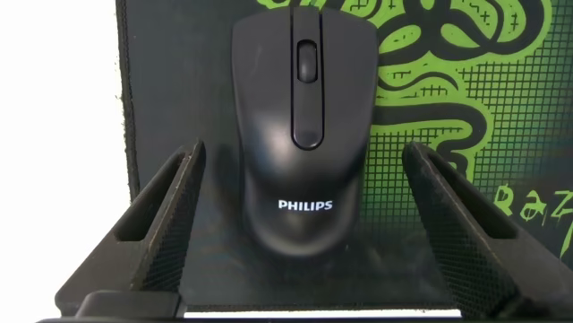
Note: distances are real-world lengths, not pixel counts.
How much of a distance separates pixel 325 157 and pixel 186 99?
7.3 cm

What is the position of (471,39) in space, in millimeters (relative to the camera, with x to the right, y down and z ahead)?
(88, -56, 132)

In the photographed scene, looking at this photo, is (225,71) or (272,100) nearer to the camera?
(272,100)

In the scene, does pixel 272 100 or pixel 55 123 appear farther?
pixel 55 123

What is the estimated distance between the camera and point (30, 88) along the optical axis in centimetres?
13.5

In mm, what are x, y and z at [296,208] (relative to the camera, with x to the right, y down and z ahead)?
(6, 19, 113)

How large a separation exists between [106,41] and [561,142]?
223 millimetres

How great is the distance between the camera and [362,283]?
152mm

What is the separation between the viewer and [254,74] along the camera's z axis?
108mm

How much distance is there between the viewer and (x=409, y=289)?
153 millimetres

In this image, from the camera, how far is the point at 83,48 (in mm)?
132

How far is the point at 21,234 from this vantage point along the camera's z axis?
0.480ft

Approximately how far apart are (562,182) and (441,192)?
0.102 metres

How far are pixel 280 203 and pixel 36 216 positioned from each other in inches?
5.05

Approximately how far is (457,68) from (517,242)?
9.0 cm

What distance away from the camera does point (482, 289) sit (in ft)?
0.251

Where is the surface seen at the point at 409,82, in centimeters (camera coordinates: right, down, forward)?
(6.0, -3.7, 13.5)

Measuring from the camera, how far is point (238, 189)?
14.3cm

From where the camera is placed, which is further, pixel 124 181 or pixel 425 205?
pixel 124 181

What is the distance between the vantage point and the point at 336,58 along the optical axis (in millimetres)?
109

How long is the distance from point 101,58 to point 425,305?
0.205m
